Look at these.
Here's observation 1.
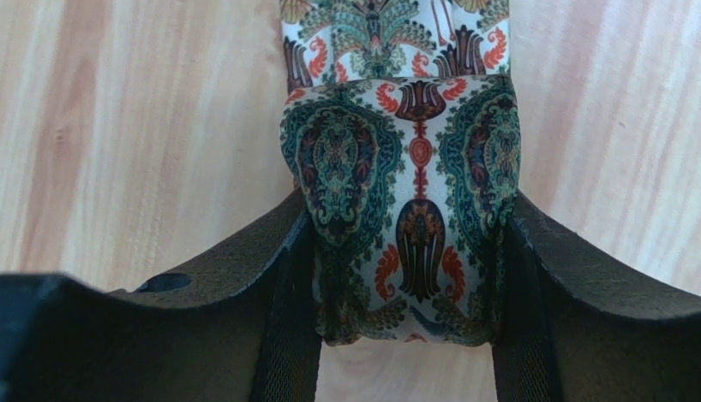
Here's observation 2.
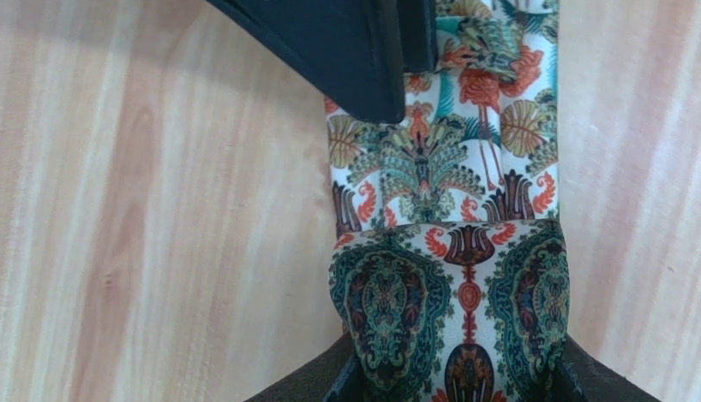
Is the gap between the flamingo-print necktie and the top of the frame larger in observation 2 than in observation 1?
yes
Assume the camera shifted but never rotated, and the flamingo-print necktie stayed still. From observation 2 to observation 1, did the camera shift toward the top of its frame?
no
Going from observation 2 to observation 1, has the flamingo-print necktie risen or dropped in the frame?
risen
